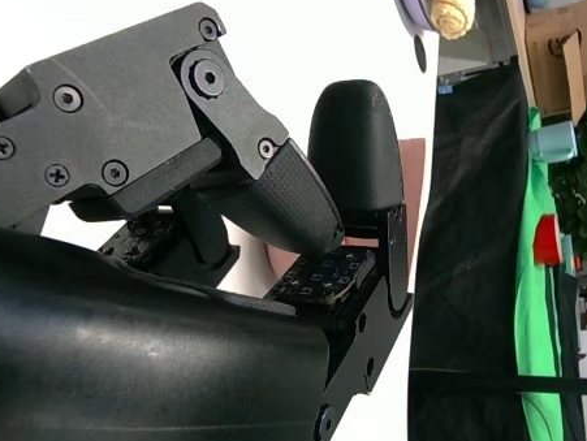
The distance between the lens and the spot at pixel [462, 228] is 0.910 m.
Between the spot at pixel [458, 436] and the spot at pixel [67, 47], the one lying at greater depth is the spot at pixel [458, 436].
Along the camera's viewing axis, the spot at pixel [393, 72] is 0.612 m out.
Seen from the camera, the spot at pixel [227, 108] lies at a depth of 0.092 m.
